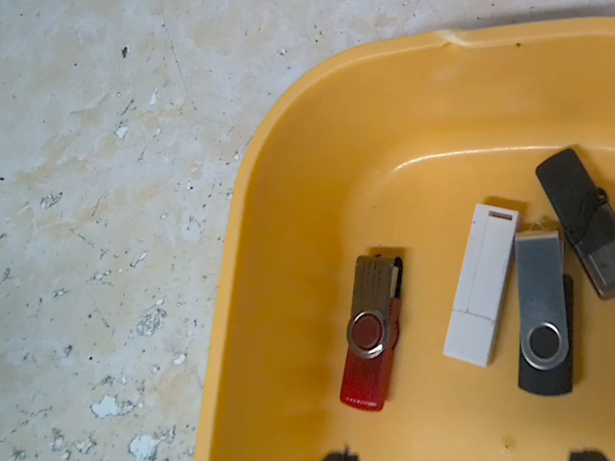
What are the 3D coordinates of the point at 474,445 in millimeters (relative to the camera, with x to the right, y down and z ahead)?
(62, 74, 190)

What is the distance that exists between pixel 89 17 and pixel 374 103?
8.92 inches

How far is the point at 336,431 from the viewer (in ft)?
0.70

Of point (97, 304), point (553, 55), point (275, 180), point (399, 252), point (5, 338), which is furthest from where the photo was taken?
point (5, 338)

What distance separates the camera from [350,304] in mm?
220

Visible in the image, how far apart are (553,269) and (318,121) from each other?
9.8 centimetres

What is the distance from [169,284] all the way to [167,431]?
0.06 m

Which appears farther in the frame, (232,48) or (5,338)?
(5,338)

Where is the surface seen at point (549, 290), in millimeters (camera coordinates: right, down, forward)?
(86, 20, 174)

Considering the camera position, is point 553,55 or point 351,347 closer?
point 553,55

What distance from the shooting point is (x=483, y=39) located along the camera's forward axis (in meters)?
0.15

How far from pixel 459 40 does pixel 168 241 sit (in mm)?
178

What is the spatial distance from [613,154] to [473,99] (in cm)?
5.9

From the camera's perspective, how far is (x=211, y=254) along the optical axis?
0.27 meters

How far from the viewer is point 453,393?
0.20 meters

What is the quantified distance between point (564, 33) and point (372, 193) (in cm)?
10.7

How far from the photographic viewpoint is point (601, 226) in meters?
0.17

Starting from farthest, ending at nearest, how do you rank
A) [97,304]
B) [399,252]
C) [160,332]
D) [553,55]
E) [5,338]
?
1. [5,338]
2. [97,304]
3. [160,332]
4. [399,252]
5. [553,55]

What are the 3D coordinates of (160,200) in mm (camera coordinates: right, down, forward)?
(-69, -15, 289)

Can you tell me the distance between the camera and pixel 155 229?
0.941ft

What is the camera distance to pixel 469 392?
19.4 centimetres

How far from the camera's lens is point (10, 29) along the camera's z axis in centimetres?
37.6

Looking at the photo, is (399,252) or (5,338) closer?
(399,252)
